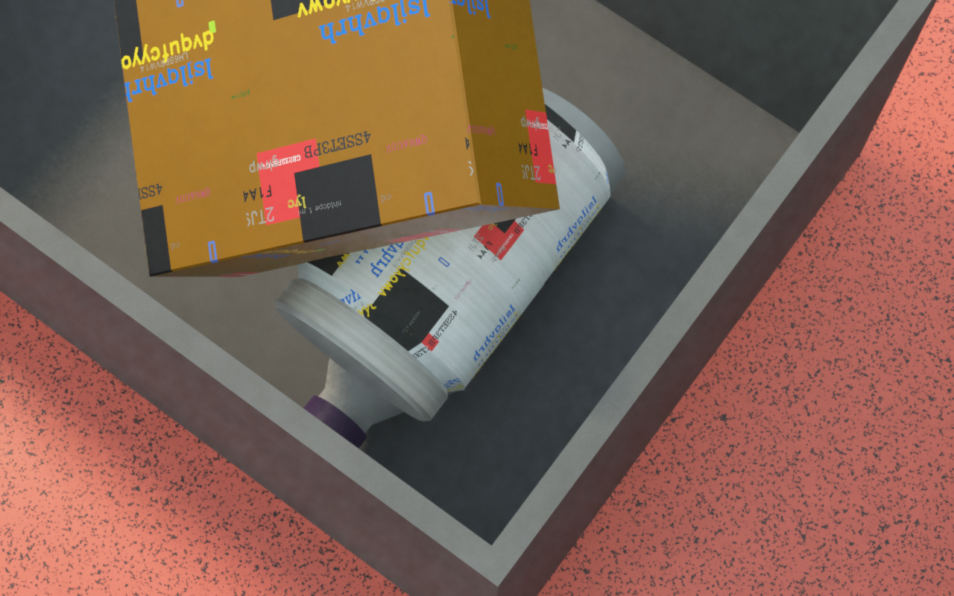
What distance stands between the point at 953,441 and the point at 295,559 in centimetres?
30.3

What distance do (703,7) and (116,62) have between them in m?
0.285

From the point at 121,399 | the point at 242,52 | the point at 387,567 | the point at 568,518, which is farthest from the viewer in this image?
the point at 121,399

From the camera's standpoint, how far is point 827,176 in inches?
31.62

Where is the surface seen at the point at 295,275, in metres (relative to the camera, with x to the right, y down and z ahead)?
(-0.085, -0.011, 0.864)

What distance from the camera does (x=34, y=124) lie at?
888 mm

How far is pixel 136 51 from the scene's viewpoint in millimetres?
695

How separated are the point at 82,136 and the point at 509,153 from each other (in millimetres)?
320

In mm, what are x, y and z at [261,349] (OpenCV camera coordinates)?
(-99, 24, 851)

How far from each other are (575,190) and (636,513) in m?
0.178

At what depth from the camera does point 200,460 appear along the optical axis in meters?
0.837

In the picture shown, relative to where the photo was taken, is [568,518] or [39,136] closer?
[568,518]

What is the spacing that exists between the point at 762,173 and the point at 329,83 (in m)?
0.300

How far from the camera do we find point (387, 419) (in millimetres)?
841

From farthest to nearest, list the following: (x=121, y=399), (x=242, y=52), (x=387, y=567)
(x=121, y=399) → (x=387, y=567) → (x=242, y=52)

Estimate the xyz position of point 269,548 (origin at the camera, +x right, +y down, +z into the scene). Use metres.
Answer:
(-0.093, 0.112, 0.824)

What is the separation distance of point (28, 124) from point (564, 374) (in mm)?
285

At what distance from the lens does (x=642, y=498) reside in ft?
2.730

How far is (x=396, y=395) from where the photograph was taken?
0.722 m

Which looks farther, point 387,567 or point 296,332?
point 296,332

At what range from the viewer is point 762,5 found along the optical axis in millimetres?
813

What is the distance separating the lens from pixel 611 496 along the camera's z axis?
0.832m

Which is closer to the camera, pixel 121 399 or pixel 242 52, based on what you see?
pixel 242 52
